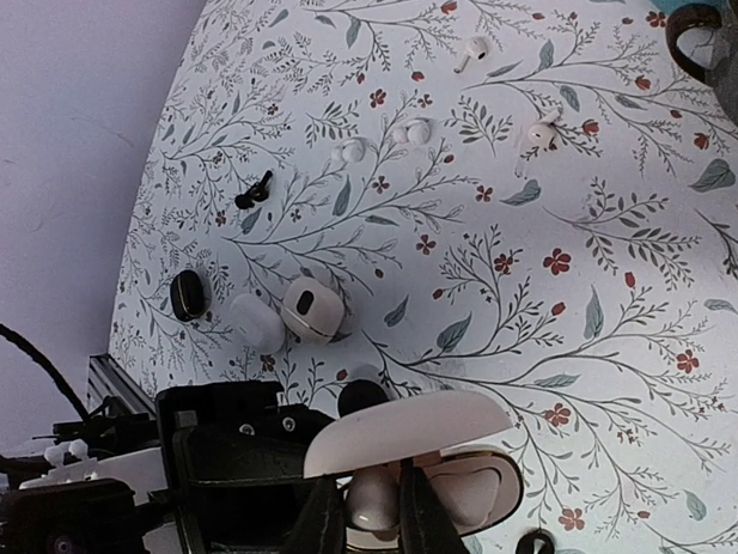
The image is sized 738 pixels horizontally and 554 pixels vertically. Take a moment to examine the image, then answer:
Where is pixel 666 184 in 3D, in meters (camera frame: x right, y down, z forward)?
(0.185, -0.057, 0.203)

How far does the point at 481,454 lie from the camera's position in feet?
0.313

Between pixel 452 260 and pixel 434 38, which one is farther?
pixel 434 38

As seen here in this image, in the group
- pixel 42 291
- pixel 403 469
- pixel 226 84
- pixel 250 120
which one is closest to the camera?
pixel 403 469

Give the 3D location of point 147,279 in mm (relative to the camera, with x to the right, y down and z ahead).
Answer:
(-295, 3, 490)

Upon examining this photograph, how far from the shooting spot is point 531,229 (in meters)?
0.249

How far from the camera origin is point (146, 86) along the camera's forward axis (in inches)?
21.97

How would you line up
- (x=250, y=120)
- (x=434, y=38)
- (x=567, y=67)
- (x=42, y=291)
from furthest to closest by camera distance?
(x=42, y=291) > (x=250, y=120) > (x=434, y=38) > (x=567, y=67)

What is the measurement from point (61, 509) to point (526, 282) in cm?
25.9

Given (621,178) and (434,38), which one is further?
(434,38)

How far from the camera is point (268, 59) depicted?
407mm

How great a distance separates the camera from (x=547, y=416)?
231mm

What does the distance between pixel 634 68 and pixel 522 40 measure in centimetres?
8.8

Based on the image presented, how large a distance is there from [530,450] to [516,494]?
0.165 meters

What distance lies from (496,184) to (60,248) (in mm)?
619

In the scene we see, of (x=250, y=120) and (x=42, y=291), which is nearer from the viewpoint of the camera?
(x=250, y=120)

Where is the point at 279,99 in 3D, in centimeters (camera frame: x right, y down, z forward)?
(-9.2, -18.2, 38.7)

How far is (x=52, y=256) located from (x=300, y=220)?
17.96 inches

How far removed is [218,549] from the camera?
0.384 ft

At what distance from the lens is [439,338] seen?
0.276 meters

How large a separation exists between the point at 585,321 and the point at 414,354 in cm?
11.9

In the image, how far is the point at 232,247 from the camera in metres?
0.397

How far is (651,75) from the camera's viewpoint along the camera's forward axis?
0.681 feet
